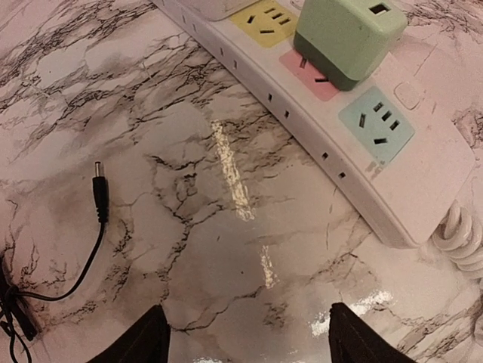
Prompt: Assuming the pink socket at pixel (313, 76) stays put, should the black barrel connector at pixel (99, 198) be carried down or up in the picture to reach it?
Response: Up.

Prompt: On the screen, to get to the green plug at pixel (343, 38), which vertical direction does the white power strip at pixel (423, 174) need to take?
Response: Up.

Prompt: Given that the black barrel connector at pixel (99, 198) won't move, must the green plug at pixel (343, 38) go left or right to reach it?
Response: Left.

Prompt: Going sideways, which direction moves the gripper away from the pink socket at pixel (313, 76): right or left?
Response: Left.

Prompt: From the gripper, is the blue socket at pixel (376, 125) toward the right or left edge of the image?
Response: Right.

Prompt: To close up the space between the gripper and the white power strip at pixel (423, 174), which way should the gripper move sideways?
Response: Right.

